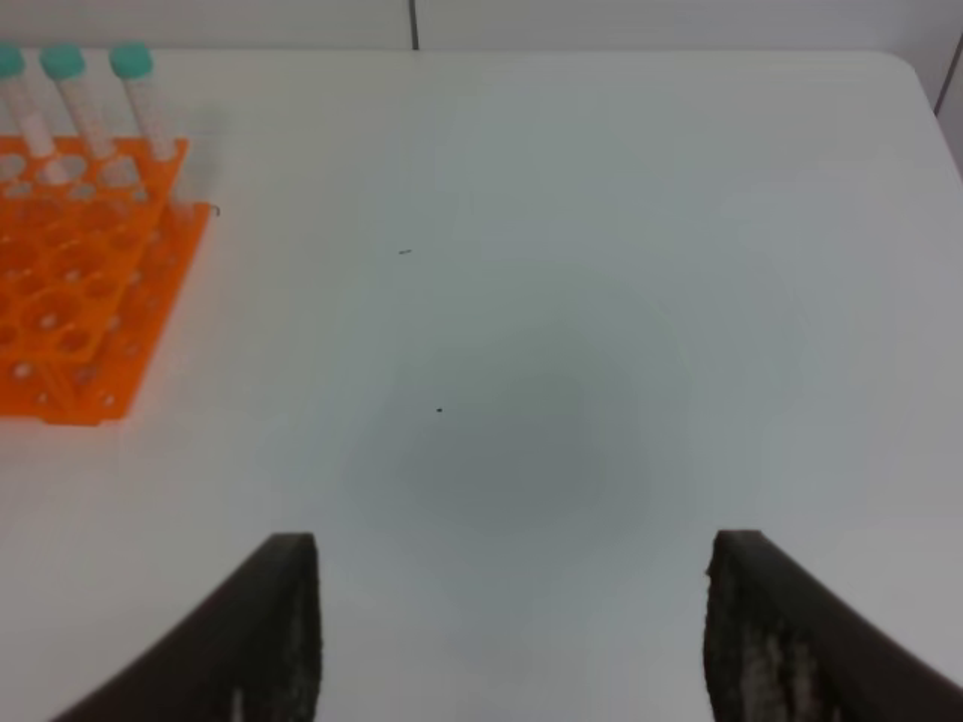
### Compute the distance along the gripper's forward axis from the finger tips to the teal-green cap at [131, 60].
40.3 cm.

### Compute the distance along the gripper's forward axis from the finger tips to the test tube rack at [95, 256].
35.1 cm.

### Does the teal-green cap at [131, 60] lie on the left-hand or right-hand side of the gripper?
Left.

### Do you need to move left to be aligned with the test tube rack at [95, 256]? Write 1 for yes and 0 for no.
1

